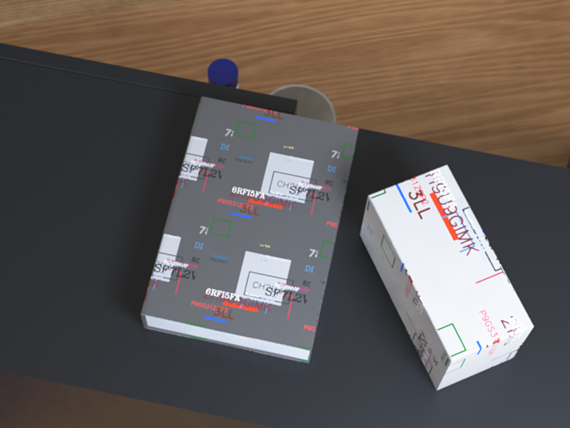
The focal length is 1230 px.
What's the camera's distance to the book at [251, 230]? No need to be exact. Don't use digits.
ninety-one centimetres

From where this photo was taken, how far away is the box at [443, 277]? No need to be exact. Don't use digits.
eighty-five centimetres

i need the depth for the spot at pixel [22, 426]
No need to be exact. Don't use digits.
one hundred six centimetres

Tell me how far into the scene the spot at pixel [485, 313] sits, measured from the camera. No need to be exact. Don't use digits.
eighty-four centimetres

